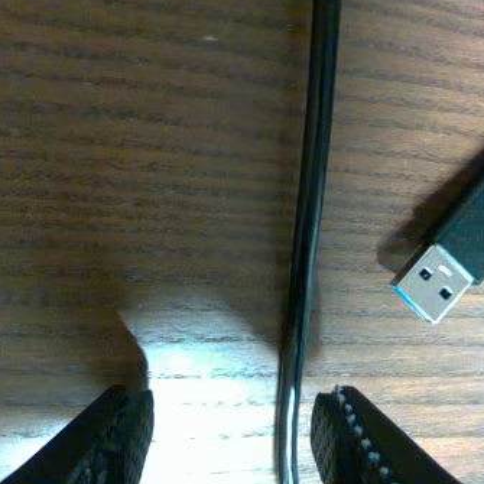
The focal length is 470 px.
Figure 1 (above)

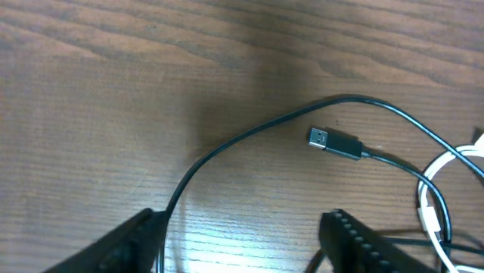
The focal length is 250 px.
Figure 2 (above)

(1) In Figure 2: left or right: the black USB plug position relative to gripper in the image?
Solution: right
